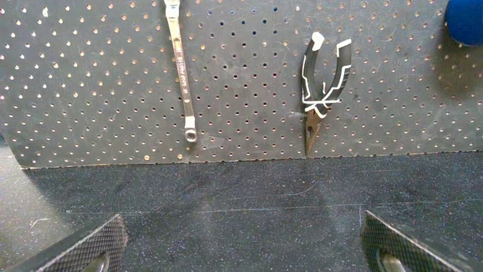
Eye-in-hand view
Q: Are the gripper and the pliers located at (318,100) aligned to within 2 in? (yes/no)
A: No.
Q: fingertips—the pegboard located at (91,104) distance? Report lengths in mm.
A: 327 mm.
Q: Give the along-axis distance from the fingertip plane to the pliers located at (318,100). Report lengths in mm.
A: 243 mm.
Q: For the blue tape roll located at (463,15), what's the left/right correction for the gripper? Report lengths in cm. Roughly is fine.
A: 24 cm right.
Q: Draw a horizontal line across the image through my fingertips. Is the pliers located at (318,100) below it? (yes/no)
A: No.
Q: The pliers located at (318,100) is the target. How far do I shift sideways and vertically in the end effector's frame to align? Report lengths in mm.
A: 91 mm right, 27 mm down.
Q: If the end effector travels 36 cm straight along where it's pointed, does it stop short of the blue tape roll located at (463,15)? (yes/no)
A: No.
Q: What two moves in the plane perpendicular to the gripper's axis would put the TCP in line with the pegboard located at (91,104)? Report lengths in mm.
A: 219 mm left, 38 mm down.
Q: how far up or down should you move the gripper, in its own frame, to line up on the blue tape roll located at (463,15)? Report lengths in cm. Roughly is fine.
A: 7 cm up.
